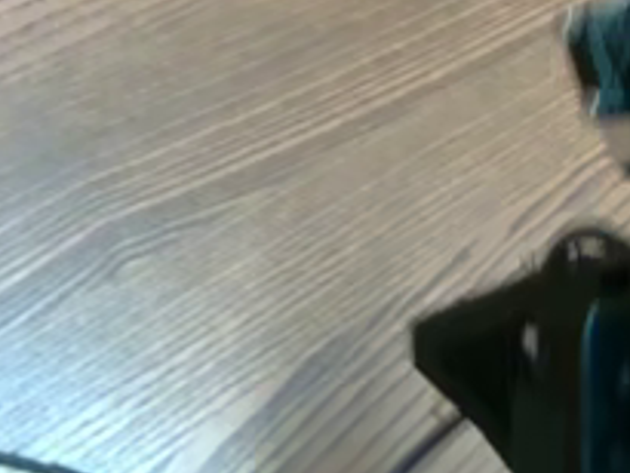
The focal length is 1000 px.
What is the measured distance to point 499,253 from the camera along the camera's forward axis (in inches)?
21.22

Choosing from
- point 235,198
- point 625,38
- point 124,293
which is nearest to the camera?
point 625,38

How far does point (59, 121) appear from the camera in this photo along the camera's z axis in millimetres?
502

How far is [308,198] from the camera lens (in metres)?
0.522

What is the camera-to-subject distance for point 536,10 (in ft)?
2.044

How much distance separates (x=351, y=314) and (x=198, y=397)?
0.280ft

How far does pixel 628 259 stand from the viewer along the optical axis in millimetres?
217

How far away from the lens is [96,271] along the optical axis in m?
0.475

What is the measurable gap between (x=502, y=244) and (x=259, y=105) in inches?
5.68

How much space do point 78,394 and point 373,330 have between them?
0.137m

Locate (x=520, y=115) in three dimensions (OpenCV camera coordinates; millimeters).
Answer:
(120, -71, 584)

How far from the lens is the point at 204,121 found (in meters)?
0.524

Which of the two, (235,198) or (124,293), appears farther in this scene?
(235,198)

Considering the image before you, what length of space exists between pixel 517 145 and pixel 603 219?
0.217 feet

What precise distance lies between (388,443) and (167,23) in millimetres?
238

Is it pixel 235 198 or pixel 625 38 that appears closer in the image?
pixel 625 38

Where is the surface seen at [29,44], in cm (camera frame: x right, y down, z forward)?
(-12.6, -8.6, 51.5)

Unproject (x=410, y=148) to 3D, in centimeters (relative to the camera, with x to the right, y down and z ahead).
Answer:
(5.3, -4.7, 55.2)

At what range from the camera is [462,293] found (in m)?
0.523

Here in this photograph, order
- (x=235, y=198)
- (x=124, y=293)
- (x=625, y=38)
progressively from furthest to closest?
(x=235, y=198)
(x=124, y=293)
(x=625, y=38)

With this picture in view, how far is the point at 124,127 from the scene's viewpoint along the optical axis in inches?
20.10

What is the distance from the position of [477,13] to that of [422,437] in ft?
0.874
